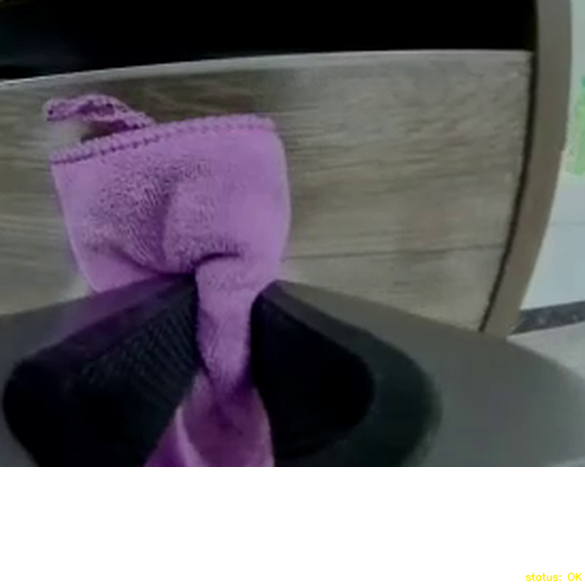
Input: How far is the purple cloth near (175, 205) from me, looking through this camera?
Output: Its depth is about 100 millimeters.
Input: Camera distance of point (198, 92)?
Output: 91 millimeters or so.
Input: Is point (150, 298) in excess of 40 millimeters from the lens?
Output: Yes.
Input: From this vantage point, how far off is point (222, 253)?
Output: The camera is 104 millimeters from point (222, 253).
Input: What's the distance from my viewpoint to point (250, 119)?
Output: Its depth is about 100 millimeters.
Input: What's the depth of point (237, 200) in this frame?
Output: Point (237, 200) sits about 101 millimeters away.
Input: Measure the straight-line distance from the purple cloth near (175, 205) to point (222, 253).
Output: 22 millimeters or so.
